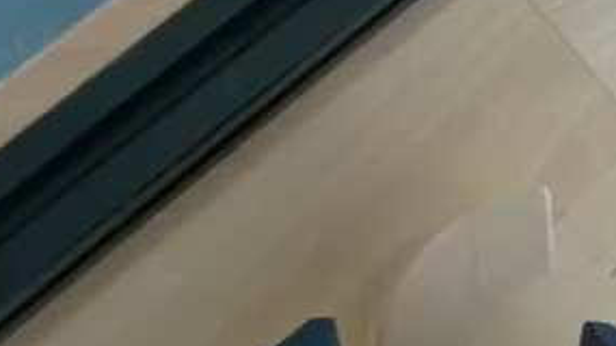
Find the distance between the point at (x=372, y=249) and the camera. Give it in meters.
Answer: 0.140
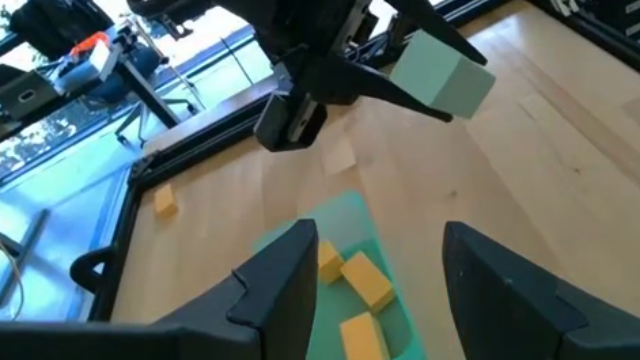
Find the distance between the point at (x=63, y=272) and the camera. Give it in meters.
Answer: 2.277
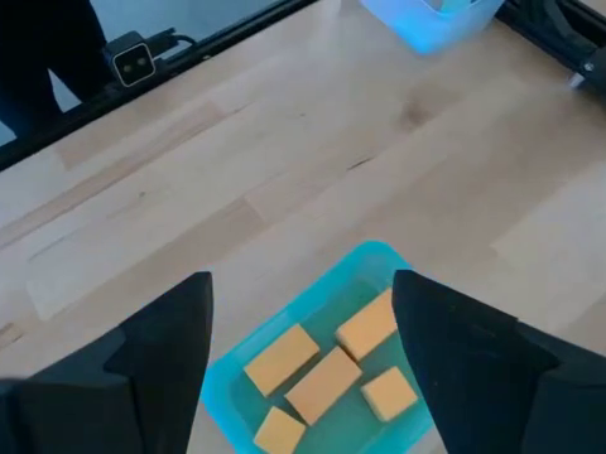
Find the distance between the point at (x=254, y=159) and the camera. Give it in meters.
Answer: 0.444
